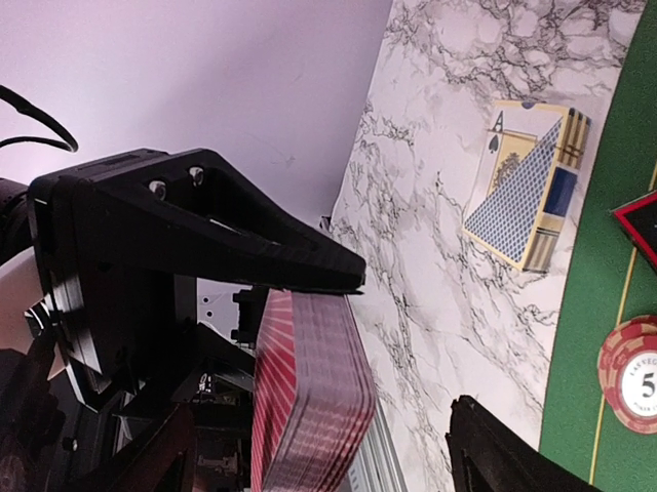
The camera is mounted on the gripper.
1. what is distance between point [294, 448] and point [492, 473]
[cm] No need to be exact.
Around 5 centimeters, point to point.
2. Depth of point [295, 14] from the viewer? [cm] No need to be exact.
About 43 centimeters.
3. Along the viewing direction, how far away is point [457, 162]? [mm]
It's roughly 264 millimeters from the lens.
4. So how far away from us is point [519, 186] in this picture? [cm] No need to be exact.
The camera is 17 centimeters from point [519, 186].
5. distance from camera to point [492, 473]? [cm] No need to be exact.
Looks like 6 centimeters.
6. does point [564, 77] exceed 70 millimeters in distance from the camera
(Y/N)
Y.
